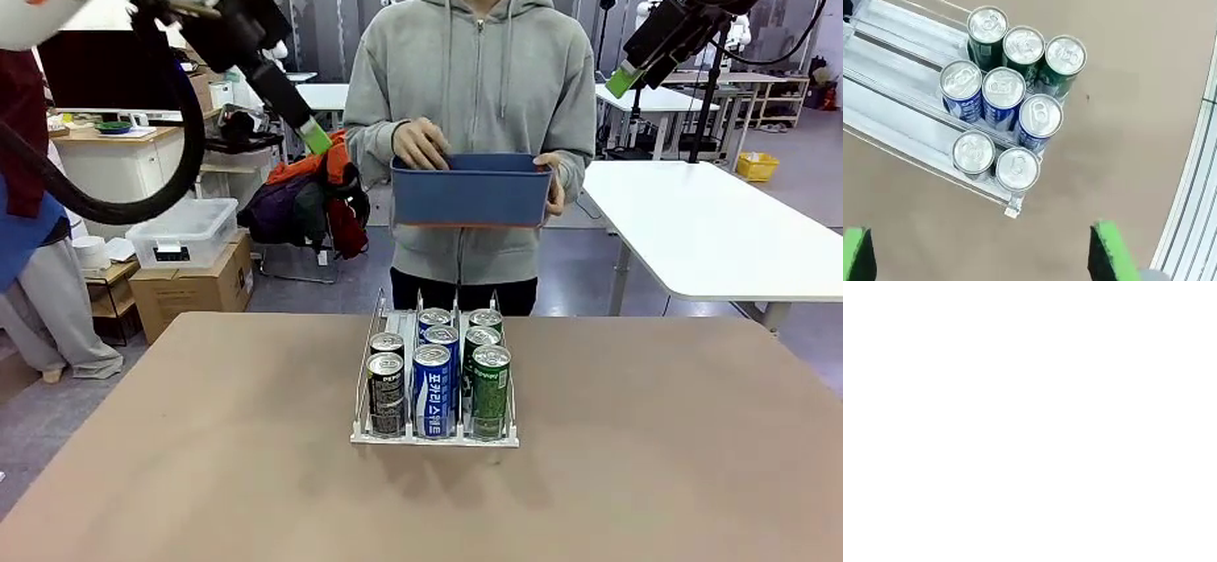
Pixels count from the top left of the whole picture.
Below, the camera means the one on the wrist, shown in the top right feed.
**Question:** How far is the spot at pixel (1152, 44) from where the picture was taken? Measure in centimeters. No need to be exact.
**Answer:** 66 cm

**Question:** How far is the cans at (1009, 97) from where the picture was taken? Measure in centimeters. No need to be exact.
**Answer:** 47 cm

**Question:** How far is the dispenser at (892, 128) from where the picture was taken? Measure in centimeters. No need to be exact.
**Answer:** 59 cm

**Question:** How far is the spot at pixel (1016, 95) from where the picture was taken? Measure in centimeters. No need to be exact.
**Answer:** 47 cm

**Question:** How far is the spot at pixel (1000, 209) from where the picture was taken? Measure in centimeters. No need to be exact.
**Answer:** 59 cm

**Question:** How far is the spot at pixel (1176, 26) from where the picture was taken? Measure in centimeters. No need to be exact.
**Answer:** 67 cm

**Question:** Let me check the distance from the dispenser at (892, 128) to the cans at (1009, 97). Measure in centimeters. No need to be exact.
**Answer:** 22 cm

